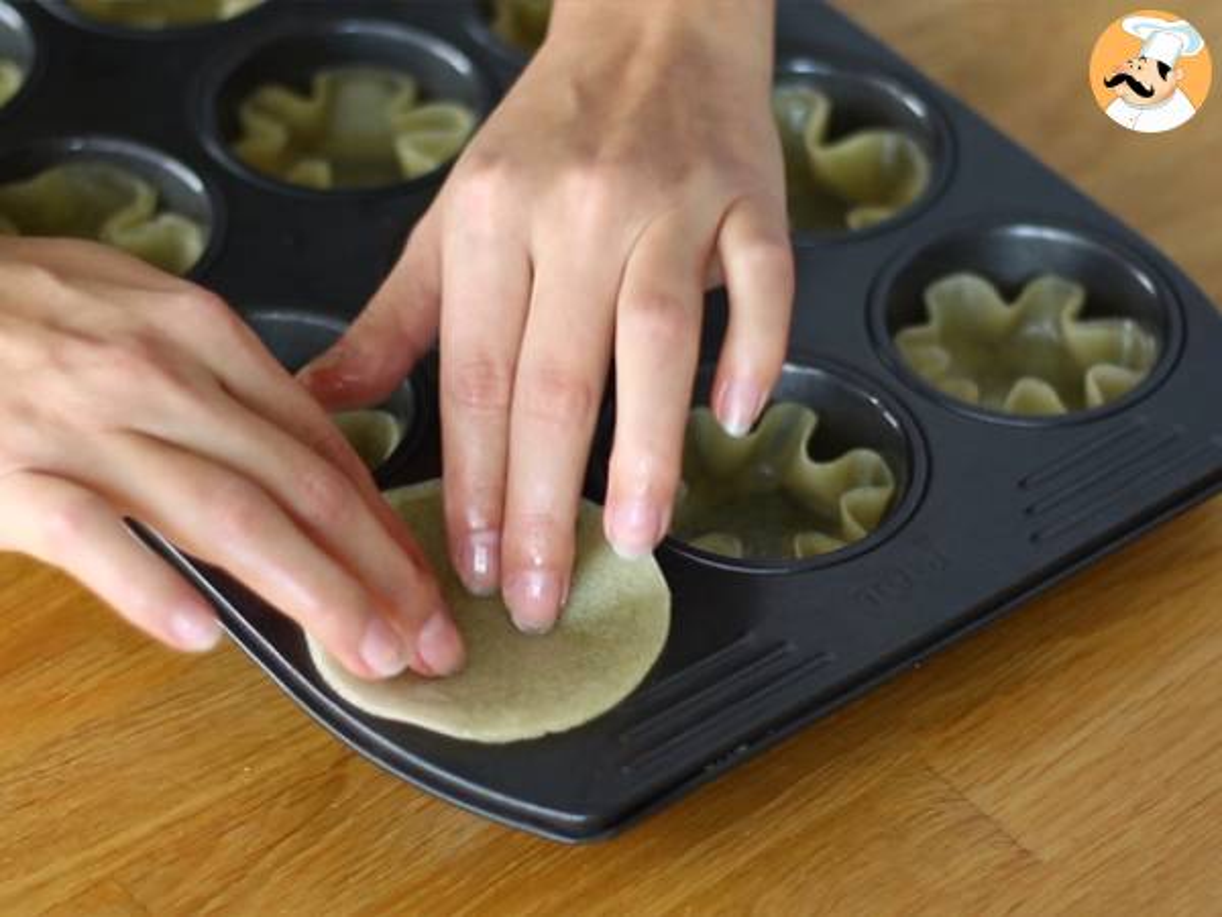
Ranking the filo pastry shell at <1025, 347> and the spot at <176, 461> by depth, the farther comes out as the filo pastry shell at <1025, 347>.
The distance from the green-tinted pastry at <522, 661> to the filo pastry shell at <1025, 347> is 19.6 centimeters.
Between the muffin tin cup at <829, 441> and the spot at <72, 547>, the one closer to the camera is the spot at <72, 547>.
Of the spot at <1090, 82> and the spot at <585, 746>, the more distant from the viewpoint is the spot at <1090, 82>.
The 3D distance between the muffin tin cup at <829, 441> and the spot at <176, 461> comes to 19.4 centimeters.
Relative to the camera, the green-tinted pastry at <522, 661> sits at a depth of 66.7 centimeters.
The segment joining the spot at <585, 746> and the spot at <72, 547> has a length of 11.9 centimeters.
